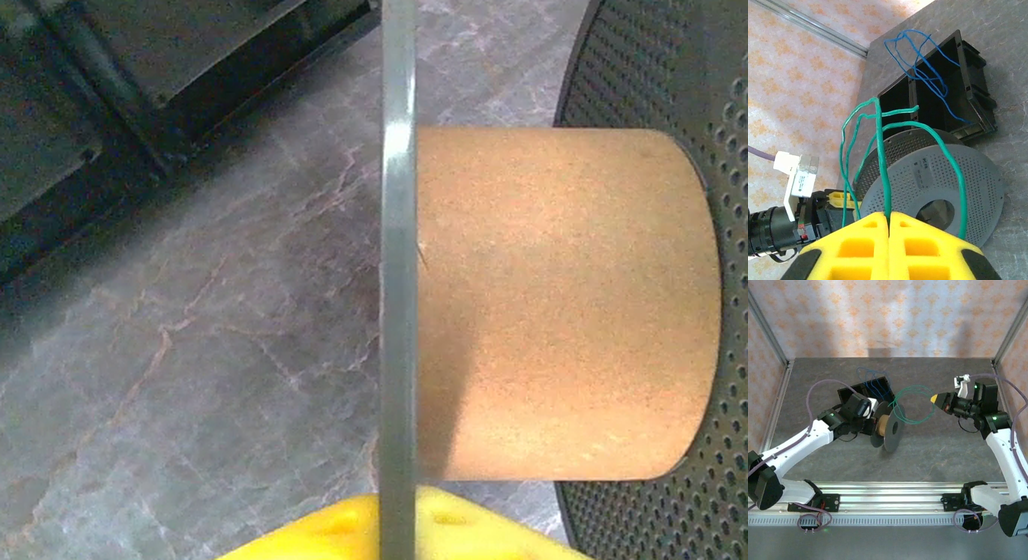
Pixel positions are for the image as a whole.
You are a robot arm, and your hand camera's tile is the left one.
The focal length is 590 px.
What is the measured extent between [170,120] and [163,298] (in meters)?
0.071

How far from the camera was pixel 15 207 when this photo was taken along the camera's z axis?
0.186 meters

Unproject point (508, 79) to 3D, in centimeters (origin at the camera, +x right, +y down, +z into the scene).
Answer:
(6.4, -9.5, 28.0)

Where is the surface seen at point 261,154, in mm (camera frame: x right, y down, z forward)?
(-47, -52, 251)

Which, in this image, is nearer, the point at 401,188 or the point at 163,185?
the point at 401,188

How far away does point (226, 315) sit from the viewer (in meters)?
0.239

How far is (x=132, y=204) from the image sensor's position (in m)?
0.237

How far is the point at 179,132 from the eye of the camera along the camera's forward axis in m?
0.205

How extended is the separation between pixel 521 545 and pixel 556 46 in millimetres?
273

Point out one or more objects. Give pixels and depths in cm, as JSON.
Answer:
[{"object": "spool", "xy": [564, 301], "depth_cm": 11.6}]

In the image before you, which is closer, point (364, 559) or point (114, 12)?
point (364, 559)

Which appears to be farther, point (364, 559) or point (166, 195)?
point (166, 195)

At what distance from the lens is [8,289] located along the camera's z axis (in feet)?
0.642

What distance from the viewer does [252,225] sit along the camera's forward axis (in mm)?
246

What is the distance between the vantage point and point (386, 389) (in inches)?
2.38

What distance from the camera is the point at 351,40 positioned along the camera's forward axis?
0.236 m

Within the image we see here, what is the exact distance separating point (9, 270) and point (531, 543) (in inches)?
7.35

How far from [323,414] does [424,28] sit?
7.07 inches
